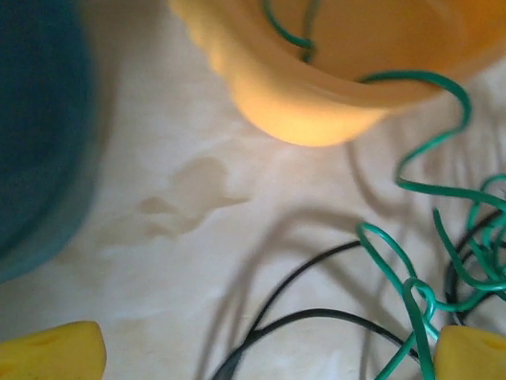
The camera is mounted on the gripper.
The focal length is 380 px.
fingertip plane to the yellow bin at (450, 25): 158 mm
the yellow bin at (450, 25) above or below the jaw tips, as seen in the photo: above
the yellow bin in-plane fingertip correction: 98 mm right, 71 mm up
